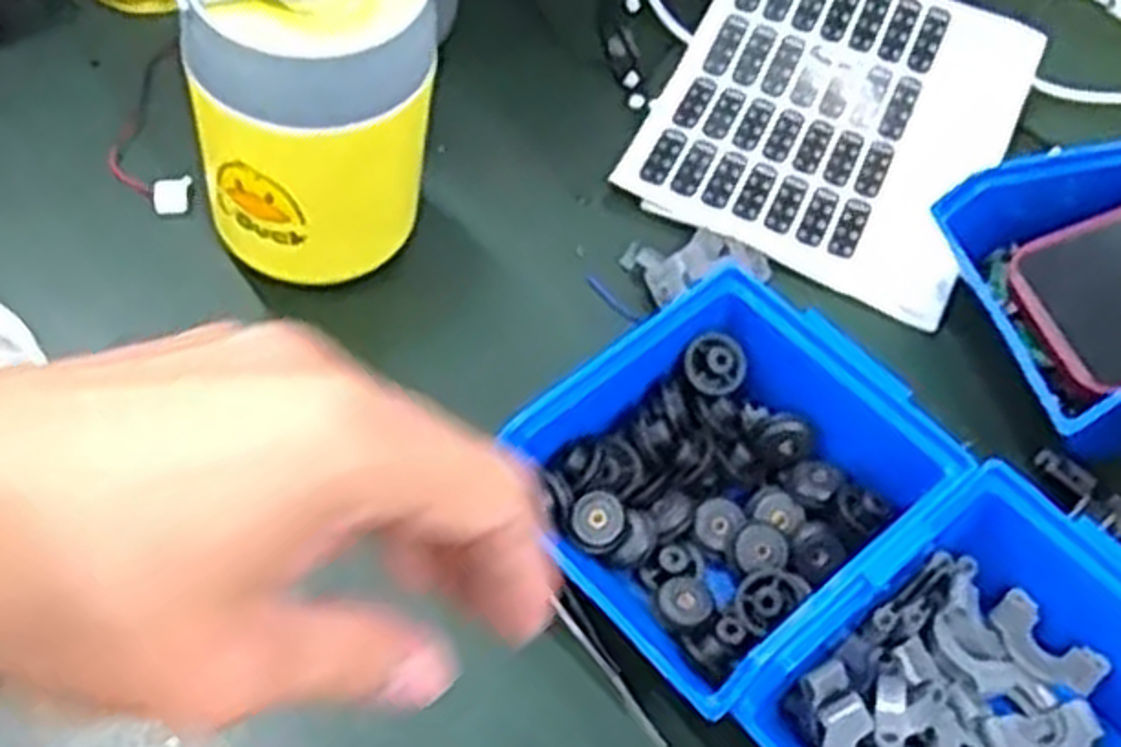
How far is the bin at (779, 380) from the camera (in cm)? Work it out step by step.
Endpoints: (908, 401), (647, 662)
Physical size: about 13.3 cm
Apparent size = sqrt((908 - 647)^2 + (662 - 401)^2) = 369 px
Focal length: about 1270 px
Distance from the camera = focal length * physical size / apparent size = 1270 * 13.3 / 369 = 45.8 cm
